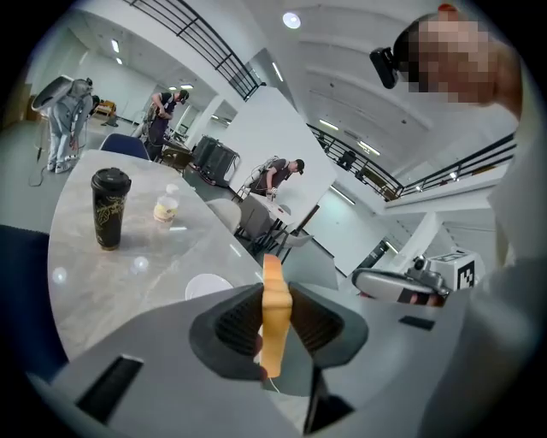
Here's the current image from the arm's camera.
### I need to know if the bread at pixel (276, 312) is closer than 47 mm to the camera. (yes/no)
No.

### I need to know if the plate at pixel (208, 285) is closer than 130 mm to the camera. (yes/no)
No.

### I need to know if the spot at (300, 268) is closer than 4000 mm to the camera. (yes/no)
Yes.

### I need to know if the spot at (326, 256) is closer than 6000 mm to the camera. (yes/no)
Yes.

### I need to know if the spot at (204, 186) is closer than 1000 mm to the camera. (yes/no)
No.

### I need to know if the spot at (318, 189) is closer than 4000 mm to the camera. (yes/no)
Yes.

